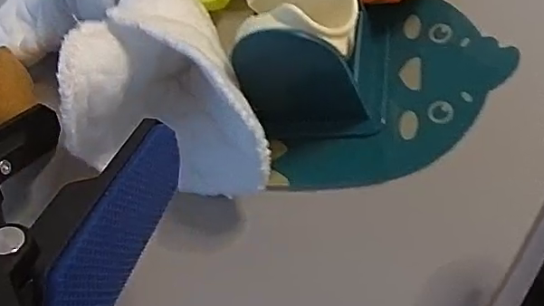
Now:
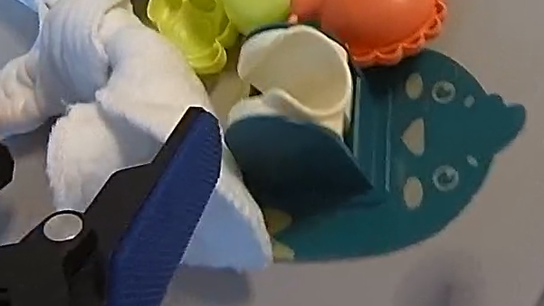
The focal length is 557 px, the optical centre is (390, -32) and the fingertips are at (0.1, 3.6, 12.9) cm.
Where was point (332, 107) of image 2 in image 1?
[339, 27]
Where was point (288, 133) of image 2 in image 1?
[296, 50]
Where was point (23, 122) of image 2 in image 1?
[24, 58]
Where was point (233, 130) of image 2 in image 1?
[241, 48]
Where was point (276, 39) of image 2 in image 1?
out of view
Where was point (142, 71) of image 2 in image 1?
out of view
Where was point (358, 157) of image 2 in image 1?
[358, 86]
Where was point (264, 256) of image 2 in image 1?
[260, 178]
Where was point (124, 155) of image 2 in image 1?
[132, 68]
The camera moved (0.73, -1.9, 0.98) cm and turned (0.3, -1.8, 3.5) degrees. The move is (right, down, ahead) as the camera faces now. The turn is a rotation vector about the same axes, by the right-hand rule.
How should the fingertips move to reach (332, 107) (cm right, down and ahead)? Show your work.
In image 1: (339, 27)
Lens distortion: small
Without the rotation = (339, 27) rotated by (-0.3, 1.8, -3.5) degrees = (360, 32)
Disparity in y = 32 - 107 = -75 px
Pixels from centre = 32 - (-32) = 64 px
Depth = (focal length · move down - pixels from centre · move ahead) / disparity = (557 · (-1.9) - 64 · 0.98) / (-75) = (-1058.3 - 62.72) / (-75) = -1121.02 / (-75) = 14.9 cm
Right of the camera = (x - centre x) · depth / focal length = (332 - 390) · 14.9 / 557 = -1.6 cm
Down from the camera = (y - centre y) · depth / focal length = (107 - (-32)) · 14.9 / 557 = 3.7 cm
Offset = (right, down, depth) - fingertips = (-1.6, 3.7, 14.9) - (0.1, 3.6, 12.9) = (-1.7, 0.1, 2.0) cm
Between the fingers? no
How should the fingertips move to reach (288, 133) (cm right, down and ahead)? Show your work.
In image 1: (296, 50)
Lens distortion: too large to triangulate
Depth ≈ 14.2 cm
Right of the camera ≈ -2.7 cm
Down from the camera ≈ 4.4 cm
Offset = (right, down, depth) - fingertips = (-2.7, 4.4, 14.2) - (0.1, 3.6, 12.9) = (-2.8, 0.8, 1.3) cm
Between the fingers? maybe
